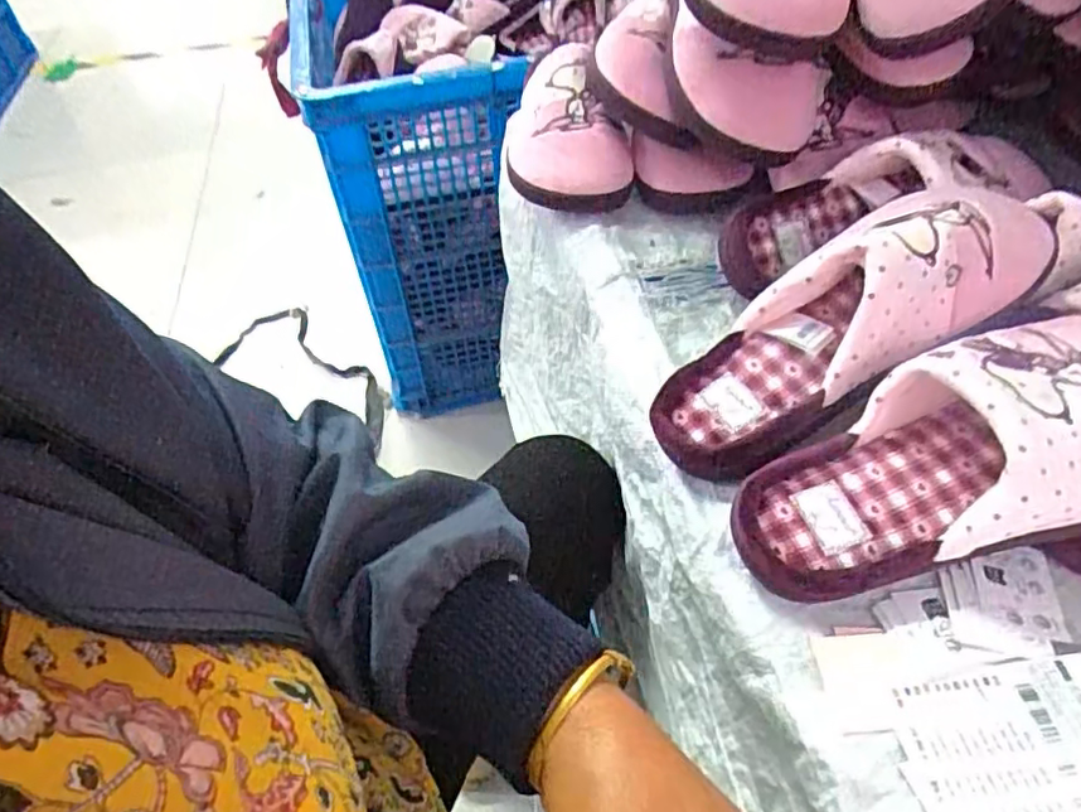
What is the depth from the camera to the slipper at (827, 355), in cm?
41.9
